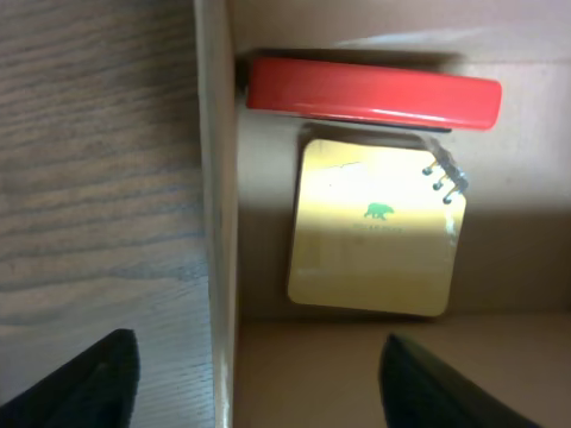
- Does the width of the spiral notepad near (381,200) exceed 100 millimeters? True or false?
- False
- Is it left or right that the spiral notepad needs to move in order to be horizontally centred in the image?
- Left
